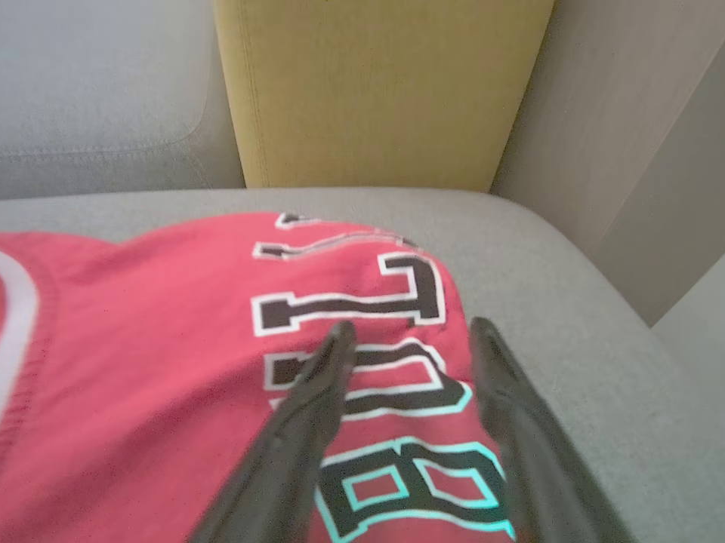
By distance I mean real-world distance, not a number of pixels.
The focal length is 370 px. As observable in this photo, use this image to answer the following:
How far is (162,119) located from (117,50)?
0.192 meters

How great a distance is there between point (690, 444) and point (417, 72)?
0.347 metres

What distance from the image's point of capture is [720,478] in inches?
5.99

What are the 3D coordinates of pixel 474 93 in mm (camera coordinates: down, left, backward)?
(-177, -111, -370)

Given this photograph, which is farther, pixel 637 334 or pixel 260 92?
pixel 260 92

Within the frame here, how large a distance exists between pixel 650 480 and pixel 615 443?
0.84 inches

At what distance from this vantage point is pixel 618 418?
0.577ft

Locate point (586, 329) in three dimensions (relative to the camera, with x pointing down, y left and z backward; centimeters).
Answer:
(3.7, -14.5, -22.5)

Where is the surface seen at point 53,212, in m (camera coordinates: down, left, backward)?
(-0.040, 0.209, -0.276)

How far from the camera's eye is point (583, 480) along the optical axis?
0.057m

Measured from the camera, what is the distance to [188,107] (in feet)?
1.576

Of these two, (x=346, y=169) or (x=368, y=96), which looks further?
(x=346, y=169)

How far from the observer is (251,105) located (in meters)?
0.378

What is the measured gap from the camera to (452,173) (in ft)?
1.409

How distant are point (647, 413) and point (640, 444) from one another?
0.022 m

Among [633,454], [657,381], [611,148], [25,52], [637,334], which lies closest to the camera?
[633,454]

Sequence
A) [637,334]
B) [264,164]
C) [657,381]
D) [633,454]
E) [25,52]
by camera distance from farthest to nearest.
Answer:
[25,52], [264,164], [637,334], [657,381], [633,454]

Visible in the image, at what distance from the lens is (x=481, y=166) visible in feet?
1.425

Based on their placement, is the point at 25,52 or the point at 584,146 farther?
the point at 25,52

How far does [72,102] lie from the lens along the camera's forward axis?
437 mm

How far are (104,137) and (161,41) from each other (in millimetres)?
277

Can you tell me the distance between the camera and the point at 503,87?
0.374 m

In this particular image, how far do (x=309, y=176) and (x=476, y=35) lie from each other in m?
0.205
